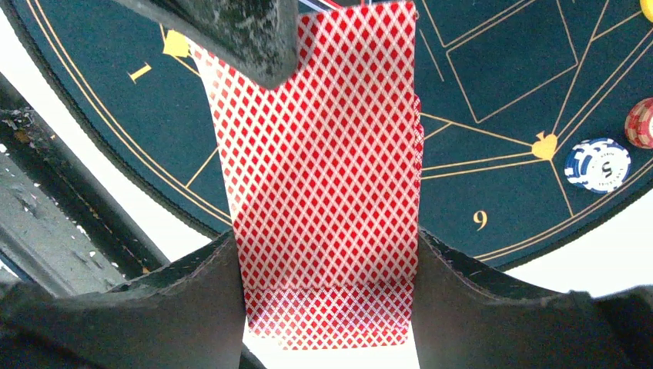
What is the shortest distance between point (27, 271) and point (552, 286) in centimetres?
44.5

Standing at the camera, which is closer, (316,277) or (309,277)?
(309,277)

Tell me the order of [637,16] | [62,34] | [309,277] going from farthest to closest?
[637,16] → [62,34] → [309,277]

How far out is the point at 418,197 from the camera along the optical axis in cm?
10.7

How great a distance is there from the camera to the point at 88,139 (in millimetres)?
239

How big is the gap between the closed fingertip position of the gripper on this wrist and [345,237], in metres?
0.04

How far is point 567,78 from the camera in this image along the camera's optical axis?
25.4 centimetres

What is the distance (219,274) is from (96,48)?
0.21 meters

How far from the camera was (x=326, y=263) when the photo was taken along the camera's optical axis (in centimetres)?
11.3

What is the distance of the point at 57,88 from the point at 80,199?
0.274 feet

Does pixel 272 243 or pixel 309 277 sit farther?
pixel 272 243

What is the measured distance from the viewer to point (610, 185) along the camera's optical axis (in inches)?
10.39

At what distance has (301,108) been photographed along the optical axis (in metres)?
0.10

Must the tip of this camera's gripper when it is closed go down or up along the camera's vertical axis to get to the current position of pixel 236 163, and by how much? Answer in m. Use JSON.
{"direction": "up", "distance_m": 0.025}

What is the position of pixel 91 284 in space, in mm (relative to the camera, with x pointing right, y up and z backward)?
(-192, -80, -264)

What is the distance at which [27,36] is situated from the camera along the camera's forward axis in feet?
0.71

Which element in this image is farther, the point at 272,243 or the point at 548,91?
the point at 548,91

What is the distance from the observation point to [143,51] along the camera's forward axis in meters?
0.22

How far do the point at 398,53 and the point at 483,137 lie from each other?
196 millimetres

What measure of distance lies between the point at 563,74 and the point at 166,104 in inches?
11.69

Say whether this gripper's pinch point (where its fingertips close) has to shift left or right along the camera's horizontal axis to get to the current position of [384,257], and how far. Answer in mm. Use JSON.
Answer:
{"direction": "right", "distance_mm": 19}

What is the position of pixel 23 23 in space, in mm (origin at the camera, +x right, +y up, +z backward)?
(-198, 105, -213)

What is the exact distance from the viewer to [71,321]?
0.03 meters

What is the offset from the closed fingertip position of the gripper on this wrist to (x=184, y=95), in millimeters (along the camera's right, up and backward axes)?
(-101, 81, -83)

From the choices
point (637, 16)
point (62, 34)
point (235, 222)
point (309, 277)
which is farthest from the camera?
point (637, 16)

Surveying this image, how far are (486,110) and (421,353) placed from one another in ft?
0.85

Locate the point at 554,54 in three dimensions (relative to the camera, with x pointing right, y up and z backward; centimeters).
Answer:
(17.1, 9.9, -24.8)
